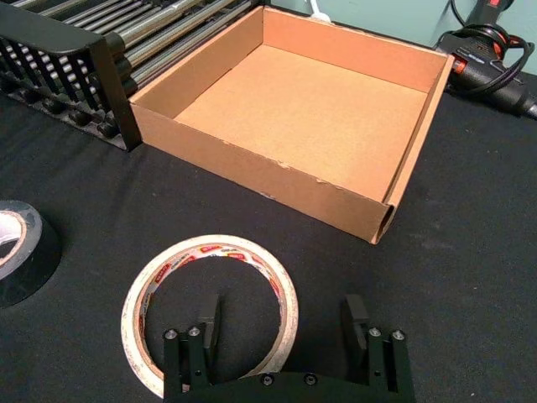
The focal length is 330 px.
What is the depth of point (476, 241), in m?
0.21
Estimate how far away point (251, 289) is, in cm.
19.3
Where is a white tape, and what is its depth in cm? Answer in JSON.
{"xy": [190, 249], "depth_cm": 20.1}
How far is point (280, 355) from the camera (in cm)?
16.4
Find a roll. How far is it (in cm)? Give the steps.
Location: (30, 249)
Opposite edges: (30, 206), (30, 295)
Span in pixels = 295 − 206 = 89 px
Physical span ≈ 5.2 cm
Depth = focal length × physical span ÷ span in pixels = 330 × 5.2 ÷ 89 = 19.3 cm
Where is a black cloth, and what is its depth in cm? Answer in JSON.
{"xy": [450, 277], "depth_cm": 19.9}
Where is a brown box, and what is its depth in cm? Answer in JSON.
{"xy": [310, 112], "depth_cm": 29.5}
